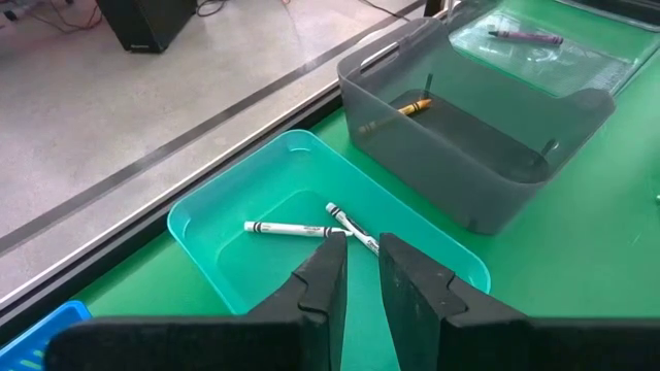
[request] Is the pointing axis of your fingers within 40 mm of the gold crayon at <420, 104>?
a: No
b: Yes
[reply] a: No
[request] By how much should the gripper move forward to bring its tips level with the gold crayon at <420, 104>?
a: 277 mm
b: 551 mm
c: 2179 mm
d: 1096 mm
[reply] a: 277 mm
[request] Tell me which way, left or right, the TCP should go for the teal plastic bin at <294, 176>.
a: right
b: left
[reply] b: left
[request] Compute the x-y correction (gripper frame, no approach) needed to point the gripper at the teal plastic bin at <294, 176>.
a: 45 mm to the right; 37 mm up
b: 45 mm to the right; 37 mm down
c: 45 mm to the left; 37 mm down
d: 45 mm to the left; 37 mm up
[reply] c: 45 mm to the left; 37 mm down
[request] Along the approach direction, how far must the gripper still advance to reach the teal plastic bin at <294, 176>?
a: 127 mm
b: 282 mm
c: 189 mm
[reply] c: 189 mm
